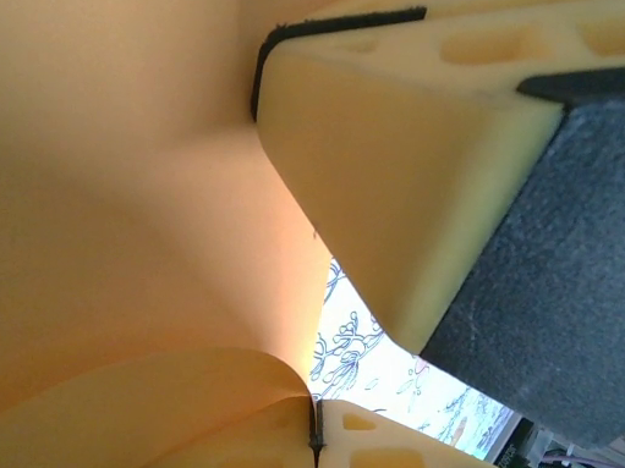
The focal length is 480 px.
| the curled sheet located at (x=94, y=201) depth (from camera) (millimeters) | 58 |
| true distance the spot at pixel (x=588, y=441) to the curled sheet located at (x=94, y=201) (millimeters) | 73 |
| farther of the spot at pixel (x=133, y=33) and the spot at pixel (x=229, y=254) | spot at pixel (x=229, y=254) |
